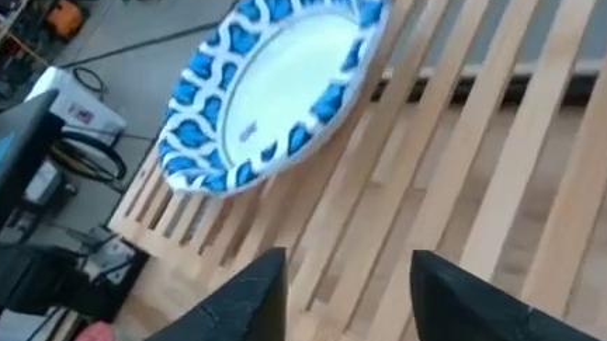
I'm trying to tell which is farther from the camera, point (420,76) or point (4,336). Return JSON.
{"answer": "point (4,336)"}
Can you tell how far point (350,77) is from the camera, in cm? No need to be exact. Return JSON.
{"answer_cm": 23}
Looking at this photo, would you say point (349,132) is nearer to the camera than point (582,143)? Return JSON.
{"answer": false}
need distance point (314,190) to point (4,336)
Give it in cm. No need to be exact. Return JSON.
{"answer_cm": 95}
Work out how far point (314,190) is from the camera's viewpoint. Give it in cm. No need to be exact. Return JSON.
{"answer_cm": 27}
